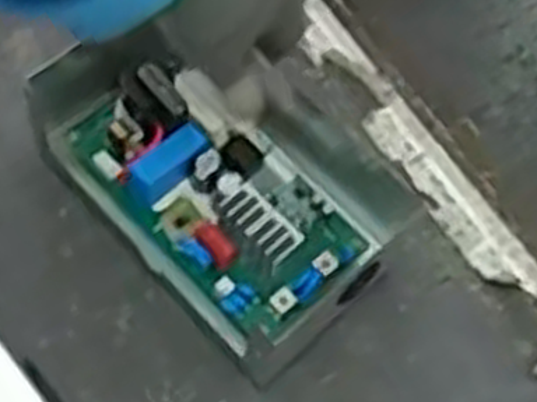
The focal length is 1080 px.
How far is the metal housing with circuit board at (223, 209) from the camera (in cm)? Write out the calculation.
Endpoints: (72, 48), (331, 322)
Real size ≈ 20.6 cm
Apparent size = √((331 - 72)² + (322 - 48)²) = 377 px
Distance from the camera = focal length · real size / apparent size = 1080 · 20.6 / 377 = 59.0 cm
